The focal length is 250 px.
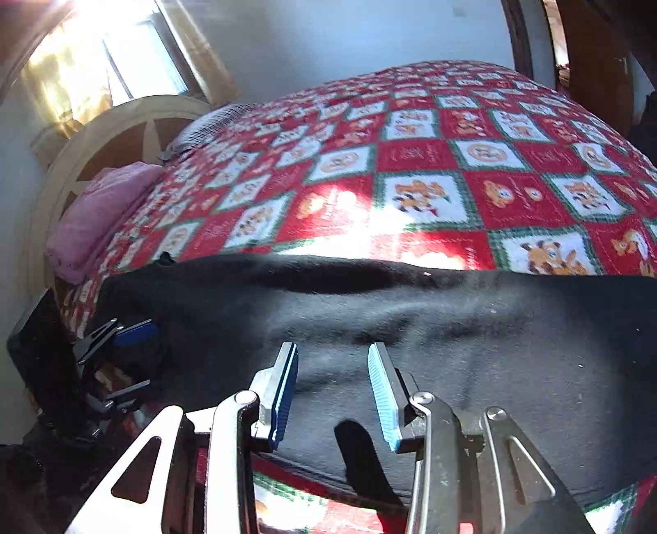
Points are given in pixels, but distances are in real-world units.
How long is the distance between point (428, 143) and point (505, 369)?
29.3 cm

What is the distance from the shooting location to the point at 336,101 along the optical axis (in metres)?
0.59

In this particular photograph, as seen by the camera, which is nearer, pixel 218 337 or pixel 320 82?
pixel 218 337

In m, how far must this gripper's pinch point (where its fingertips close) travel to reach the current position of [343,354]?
0.02

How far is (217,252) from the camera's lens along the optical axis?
0.926 ft

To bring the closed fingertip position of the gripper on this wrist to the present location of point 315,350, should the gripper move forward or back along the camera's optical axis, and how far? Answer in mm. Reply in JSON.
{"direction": "forward", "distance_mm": 23}

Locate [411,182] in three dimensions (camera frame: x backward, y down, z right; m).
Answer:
(-0.233, -0.101, 0.082)

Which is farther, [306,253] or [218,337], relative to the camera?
[306,253]

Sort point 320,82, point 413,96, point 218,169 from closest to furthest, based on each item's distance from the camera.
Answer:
point 413,96, point 218,169, point 320,82

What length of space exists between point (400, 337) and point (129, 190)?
102.0cm

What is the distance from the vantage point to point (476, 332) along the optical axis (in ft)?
0.39

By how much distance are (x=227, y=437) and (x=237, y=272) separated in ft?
0.56

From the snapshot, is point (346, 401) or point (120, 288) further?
point (120, 288)

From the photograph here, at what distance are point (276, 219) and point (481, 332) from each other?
0.23 meters

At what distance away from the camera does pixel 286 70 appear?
1680 mm

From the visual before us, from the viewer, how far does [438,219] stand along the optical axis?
19.1 cm

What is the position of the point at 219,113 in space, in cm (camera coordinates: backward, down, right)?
(-114.3, -99.5, -66.2)

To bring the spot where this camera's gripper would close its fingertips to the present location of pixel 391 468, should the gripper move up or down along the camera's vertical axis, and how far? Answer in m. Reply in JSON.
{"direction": "down", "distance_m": 0.057}

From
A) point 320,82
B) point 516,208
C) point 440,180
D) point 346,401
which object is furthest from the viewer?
point 320,82

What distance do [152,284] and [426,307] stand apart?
0.990 feet

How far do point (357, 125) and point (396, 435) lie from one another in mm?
470

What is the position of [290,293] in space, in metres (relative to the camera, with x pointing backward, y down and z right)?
(-0.181, 0.008, -0.029)

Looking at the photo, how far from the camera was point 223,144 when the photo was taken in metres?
0.69

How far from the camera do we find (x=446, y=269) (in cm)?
14.8

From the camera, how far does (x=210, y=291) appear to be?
213 millimetres

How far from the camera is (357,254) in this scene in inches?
7.65

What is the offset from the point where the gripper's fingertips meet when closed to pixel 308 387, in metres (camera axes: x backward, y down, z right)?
(-0.012, 0.026, -0.015)
